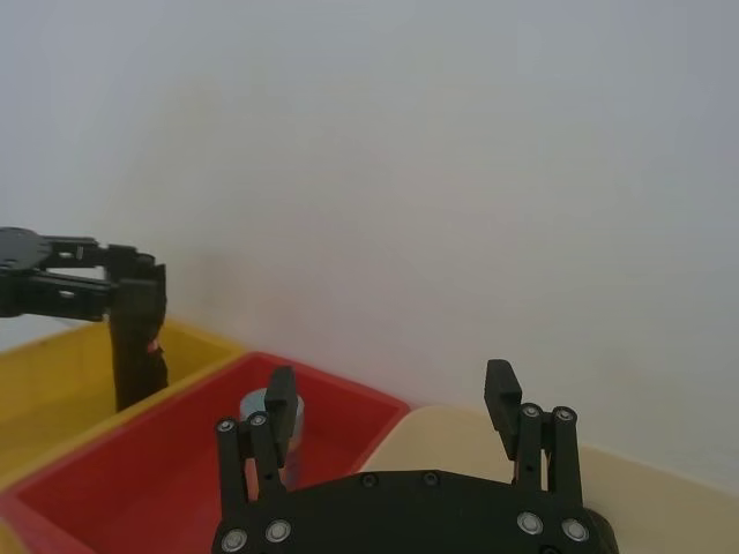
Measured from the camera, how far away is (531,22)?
0.300 meters

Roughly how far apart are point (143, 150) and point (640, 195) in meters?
0.457

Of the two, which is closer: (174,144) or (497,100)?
(497,100)

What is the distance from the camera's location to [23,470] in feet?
0.923

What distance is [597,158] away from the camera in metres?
0.303

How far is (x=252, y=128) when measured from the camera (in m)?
0.411

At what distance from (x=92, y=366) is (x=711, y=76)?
55.9 centimetres

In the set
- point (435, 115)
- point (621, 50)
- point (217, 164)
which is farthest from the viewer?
point (217, 164)

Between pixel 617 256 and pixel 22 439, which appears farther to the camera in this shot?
pixel 22 439

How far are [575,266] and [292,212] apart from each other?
0.800ft

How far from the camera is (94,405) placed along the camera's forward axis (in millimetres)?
437

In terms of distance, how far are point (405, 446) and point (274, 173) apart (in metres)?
0.266

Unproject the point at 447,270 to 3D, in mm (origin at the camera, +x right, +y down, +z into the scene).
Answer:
(62, -5, 371)

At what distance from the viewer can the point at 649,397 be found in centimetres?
32.9

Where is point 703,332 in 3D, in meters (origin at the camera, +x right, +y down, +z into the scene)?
(0.224, 0.038, 0.302)

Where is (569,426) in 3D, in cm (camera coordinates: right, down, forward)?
(6.3, 4.7, 14.2)

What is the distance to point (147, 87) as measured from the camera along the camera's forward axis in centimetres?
44.8

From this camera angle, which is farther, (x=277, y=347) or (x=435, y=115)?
(x=277, y=347)

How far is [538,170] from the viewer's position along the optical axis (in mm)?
320

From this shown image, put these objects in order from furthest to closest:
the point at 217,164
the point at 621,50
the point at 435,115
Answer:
the point at 217,164
the point at 435,115
the point at 621,50

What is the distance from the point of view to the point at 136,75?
1.476ft

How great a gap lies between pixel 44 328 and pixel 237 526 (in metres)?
0.576

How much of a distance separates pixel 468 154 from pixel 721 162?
6.17 inches
